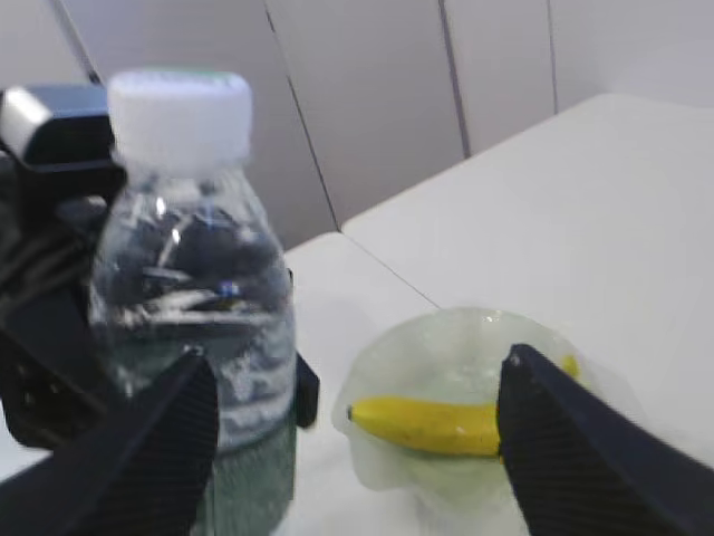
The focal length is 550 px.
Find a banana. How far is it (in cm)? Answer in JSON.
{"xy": [420, 424], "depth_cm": 46.5}
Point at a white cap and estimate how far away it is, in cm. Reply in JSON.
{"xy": [176, 120], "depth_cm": 15.8}
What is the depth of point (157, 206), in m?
0.16
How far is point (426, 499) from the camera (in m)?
0.45
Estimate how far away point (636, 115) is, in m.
0.94
